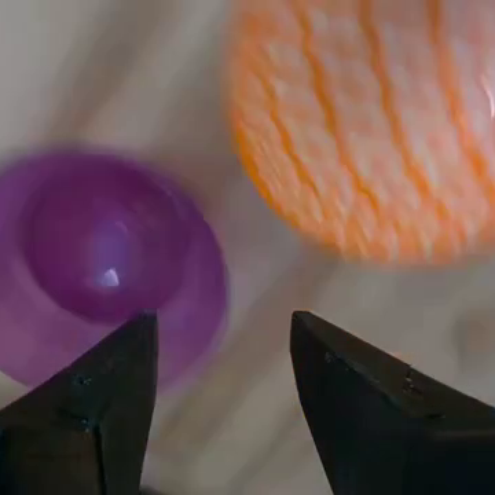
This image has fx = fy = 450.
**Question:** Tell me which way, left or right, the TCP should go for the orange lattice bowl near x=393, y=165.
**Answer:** Right, no doubt.

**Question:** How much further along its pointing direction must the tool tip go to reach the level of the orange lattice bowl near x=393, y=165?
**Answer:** Around 6.4 centimetres to go.

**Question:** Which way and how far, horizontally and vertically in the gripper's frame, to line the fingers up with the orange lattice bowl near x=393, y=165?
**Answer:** It's 6.5 centimetres right and 3.0 centimetres up.

